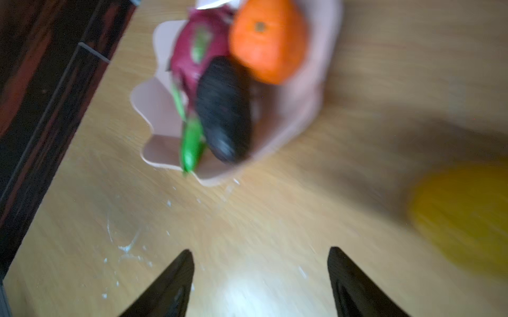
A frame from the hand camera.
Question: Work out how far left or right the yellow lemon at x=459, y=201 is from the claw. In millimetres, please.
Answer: Maybe 125 millimetres to the right.

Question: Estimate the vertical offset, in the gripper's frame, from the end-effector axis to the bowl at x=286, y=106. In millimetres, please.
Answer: For the arm to point straight at the bowl at x=286, y=106, its up/down shift in the tool frame is 49 millimetres up.

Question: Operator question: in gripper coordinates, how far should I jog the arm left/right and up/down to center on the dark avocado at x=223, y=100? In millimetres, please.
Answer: It's 25 millimetres to the left and 64 millimetres up in the gripper's frame.

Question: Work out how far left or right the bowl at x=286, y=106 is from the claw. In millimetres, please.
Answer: Maybe 31 millimetres to the right.

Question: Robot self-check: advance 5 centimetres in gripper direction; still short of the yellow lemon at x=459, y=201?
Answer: nope

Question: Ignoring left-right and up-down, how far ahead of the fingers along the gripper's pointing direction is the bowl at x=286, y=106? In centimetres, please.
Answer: Around 12.8 centimetres to go.

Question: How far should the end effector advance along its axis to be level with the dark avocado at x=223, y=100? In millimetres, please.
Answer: The dark avocado at x=223, y=100: 74 millimetres.

